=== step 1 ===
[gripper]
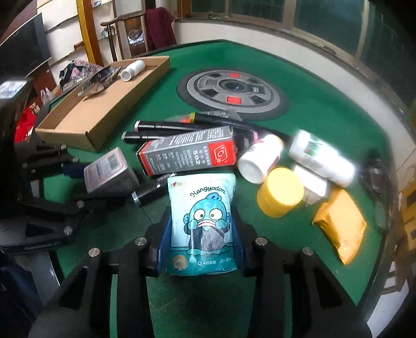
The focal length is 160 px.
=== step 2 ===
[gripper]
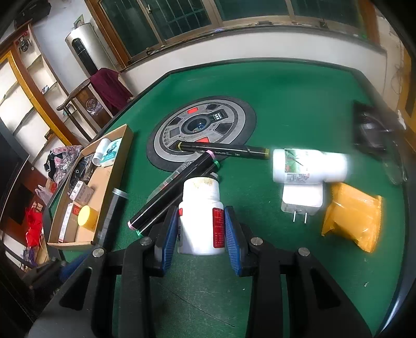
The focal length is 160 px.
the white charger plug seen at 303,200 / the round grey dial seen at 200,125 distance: 9.1 in
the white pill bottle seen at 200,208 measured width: 1.2 in
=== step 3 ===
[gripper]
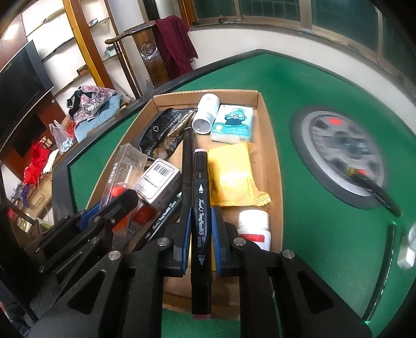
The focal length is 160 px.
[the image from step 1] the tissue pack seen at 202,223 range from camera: 3.5 in
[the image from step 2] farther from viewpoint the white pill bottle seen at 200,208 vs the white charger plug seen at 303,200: the white charger plug
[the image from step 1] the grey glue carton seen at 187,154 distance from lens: 5.0 in
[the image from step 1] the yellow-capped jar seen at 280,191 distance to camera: 4.8 in
